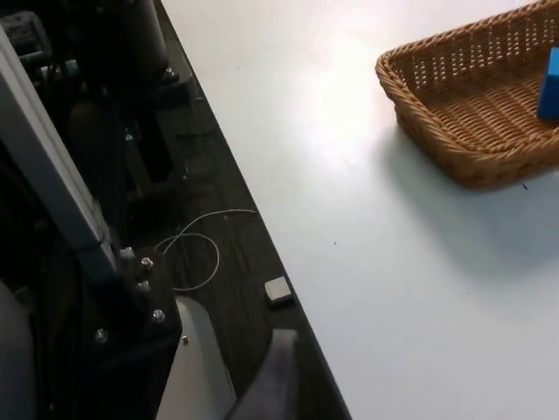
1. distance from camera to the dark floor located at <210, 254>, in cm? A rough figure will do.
around 143 cm
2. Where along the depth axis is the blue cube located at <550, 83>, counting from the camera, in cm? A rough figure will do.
around 54 cm
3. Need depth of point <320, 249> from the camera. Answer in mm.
around 499 mm
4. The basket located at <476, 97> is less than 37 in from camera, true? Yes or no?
yes
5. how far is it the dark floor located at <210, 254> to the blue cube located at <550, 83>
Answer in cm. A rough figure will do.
around 102 cm
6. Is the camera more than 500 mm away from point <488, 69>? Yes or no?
yes
